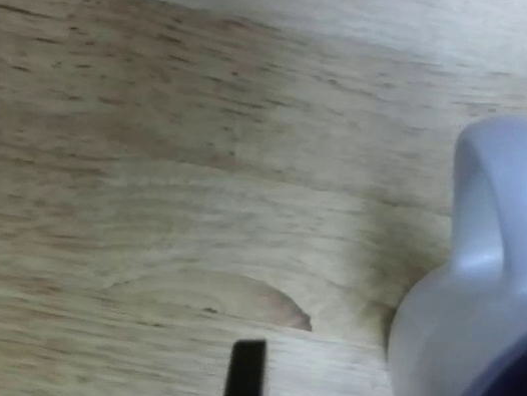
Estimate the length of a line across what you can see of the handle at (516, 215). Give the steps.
Physical size ≈ 3.9 cm
Endpoints: (516, 116), (516, 289)
Apparent size = 289 - 116 = 173 px
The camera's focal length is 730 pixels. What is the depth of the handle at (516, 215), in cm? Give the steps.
Depth = focal length × physical size / apparent size = 730 × 3.9 / 173 = 16.5 cm
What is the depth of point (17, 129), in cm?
25.7
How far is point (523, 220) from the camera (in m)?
0.15
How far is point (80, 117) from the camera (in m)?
0.26
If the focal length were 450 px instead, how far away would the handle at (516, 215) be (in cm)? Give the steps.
Depth = focal length × physical size / apparent size = 450 × 3.9 / 173 = 10.1 cm
